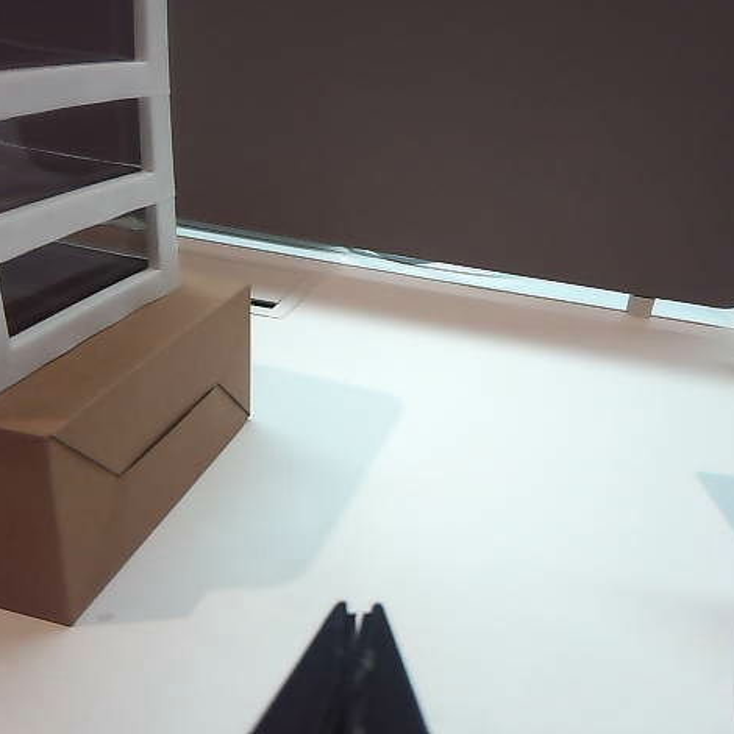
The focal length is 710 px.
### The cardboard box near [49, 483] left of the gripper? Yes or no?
Yes.

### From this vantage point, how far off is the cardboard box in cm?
Around 26.1cm.

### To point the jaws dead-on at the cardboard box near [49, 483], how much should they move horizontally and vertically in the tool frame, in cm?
13.2cm to the left, 9.4cm down.

